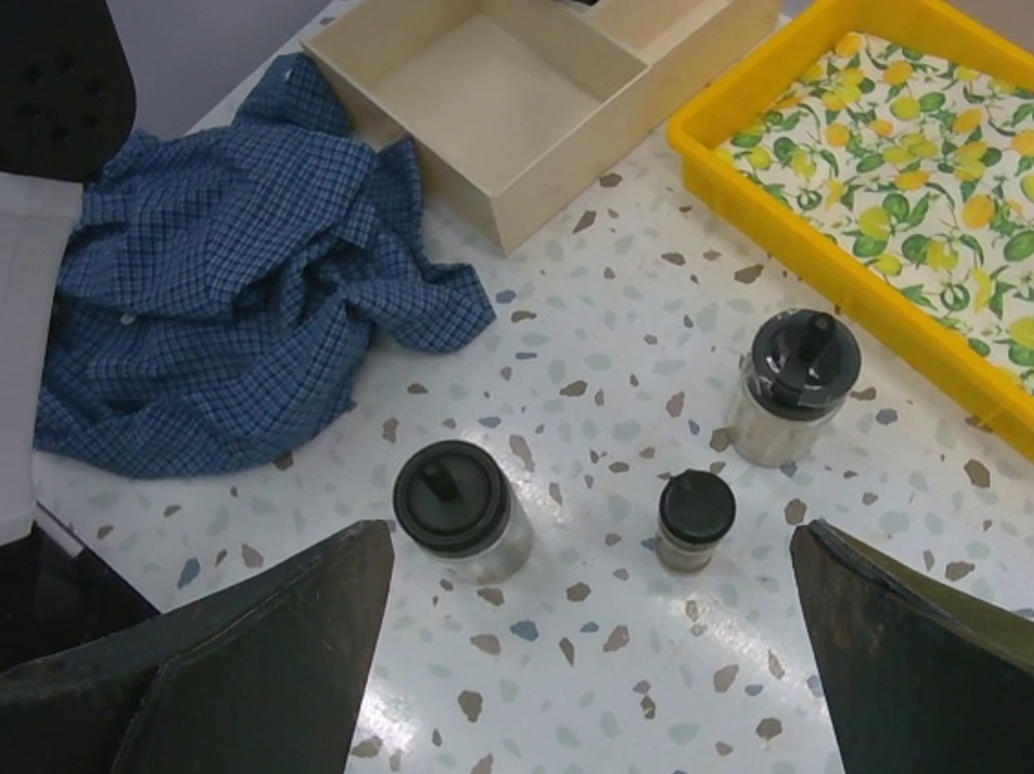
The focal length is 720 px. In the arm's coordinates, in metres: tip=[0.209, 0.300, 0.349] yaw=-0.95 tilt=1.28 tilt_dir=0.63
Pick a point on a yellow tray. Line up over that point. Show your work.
Yellow tray: pixel (915, 343)
Going straight down, the gripper lands at: (623, 687)
Offset right in the image ≈ 0.208 m
Offset up in the image ≈ 0.222 m
Image right, in the arm's axes = (cos(yaw), sin(yaw)) = (cos(-0.95), sin(-0.95)) = (0.582, -0.813)
Image up, in the arm's axes = (-sin(yaw), cos(yaw)) = (0.813, 0.582)
Move = offset right × image right + offset up × image up = 0.208 × (0.582, -0.813) + 0.222 × (0.813, 0.582) = (0.302, -0.040) m
Target = tip + move = (0.209, 0.300) + (0.302, -0.040) = (0.511, 0.260) m
Length of the move = √(0.302² + (-0.040)²) = 0.305 m
Lined up to begin with (within 0.02 m)? 0.305 ≥ 0.02, so no
